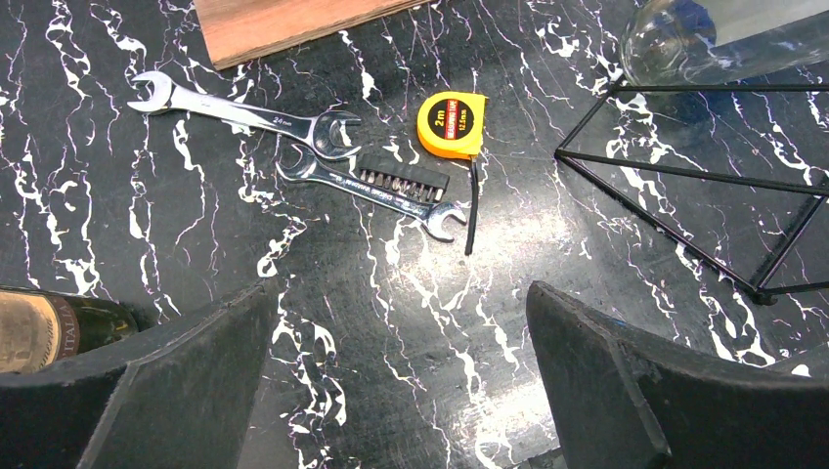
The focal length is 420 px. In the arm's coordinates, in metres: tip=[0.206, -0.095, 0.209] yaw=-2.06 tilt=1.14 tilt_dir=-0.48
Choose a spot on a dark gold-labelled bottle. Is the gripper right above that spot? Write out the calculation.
Dark gold-labelled bottle: pixel (56, 326)
Where the gripper would land: (406, 324)
Error right in the picture ~ -0.214 m
Error up in the picture ~ -0.009 m
Picture right, in the arm's axes = (cos(yaw), sin(yaw)) = (cos(-2.06), sin(-2.06)) = (-0.470, -0.883)
Picture up, in the arm's axes = (-sin(yaw), cos(yaw)) = (0.883, -0.470)
Move = error right * picture right + error up * picture up = -0.214 * (-0.470, -0.883) + (-0.009) * (0.883, -0.470) = (0.093, 0.193) m
New position = tip + move = (0.206, -0.095) + (0.093, 0.193) = (0.299, 0.098) m
Length of the move = sqrt(0.093**2 + 0.193**2) = 0.214 m
Lined up (within 0.02 m)? 0.214 >= 0.02, so no
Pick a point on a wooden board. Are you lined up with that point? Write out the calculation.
Wooden board: pixel (251, 28)
Where the gripper would land: (406, 324)
Error right in the picture ~ -0.149 m
Error up in the picture ~ 0.273 m
Picture right, in the arm's axes = (cos(yaw), sin(yaw)) = (cos(-2.06), sin(-2.06)) = (-0.470, -0.883)
Picture up, in the arm's axes = (-sin(yaw), cos(yaw)) = (0.883, -0.470)
Move = error right * picture right + error up * picture up = -0.149 * (-0.470, -0.883) + 0.273 * (0.883, -0.470) = (0.311, 0.003) m
New position = tip + move = (0.206, -0.095) + (0.311, 0.003) = (0.517, -0.092) m
Length of the move = sqrt(0.311**2 + 0.003**2) = 0.311 m
Lined up (within 0.02 m)? 0.311 >= 0.02, so no
